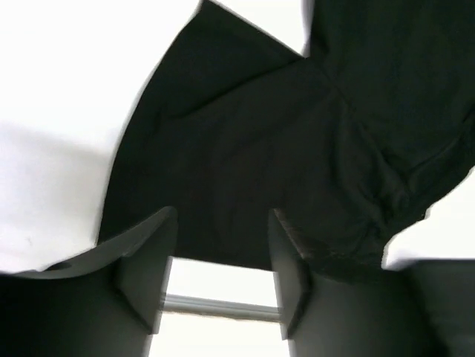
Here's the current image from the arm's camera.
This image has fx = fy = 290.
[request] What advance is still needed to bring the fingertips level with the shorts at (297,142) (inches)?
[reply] 7.4 inches
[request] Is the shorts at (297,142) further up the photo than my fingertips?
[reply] yes
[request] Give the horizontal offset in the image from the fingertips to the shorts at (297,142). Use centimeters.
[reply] right by 8.6 centimeters
